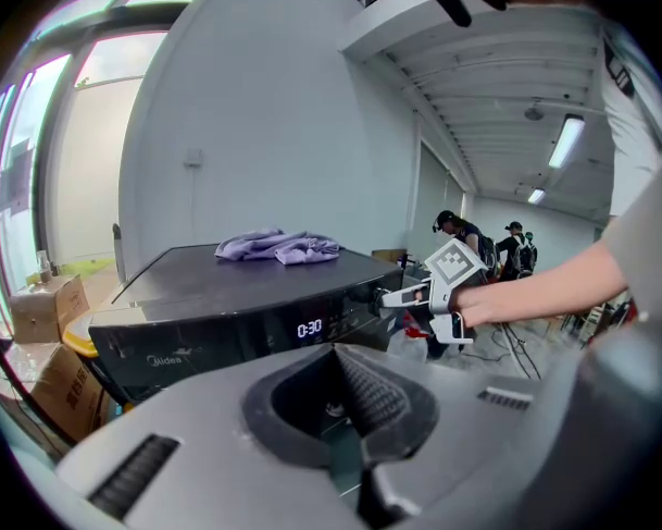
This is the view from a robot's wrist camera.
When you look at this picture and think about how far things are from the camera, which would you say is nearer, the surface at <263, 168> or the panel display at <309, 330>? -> the panel display at <309, 330>
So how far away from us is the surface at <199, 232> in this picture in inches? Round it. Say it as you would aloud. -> twenty-six inches
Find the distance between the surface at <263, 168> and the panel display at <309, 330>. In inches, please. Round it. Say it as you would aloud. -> thirty-four inches
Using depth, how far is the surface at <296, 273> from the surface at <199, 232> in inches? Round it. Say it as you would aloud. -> twenty-seven inches
